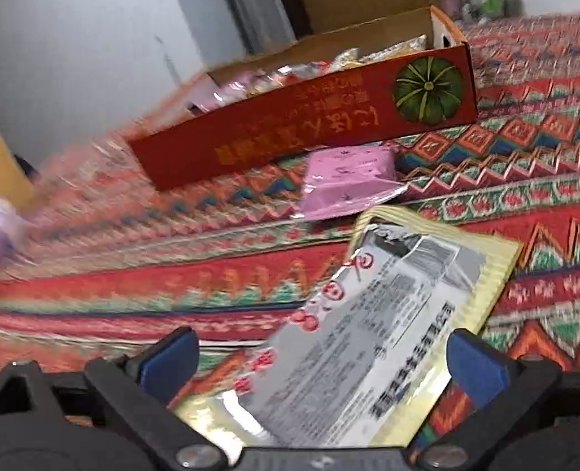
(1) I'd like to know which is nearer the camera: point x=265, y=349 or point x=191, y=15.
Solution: point x=265, y=349
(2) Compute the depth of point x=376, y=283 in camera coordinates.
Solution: 19.1 centimeters
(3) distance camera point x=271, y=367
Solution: 17.4 centimeters
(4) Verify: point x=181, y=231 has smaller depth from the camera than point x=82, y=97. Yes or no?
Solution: yes
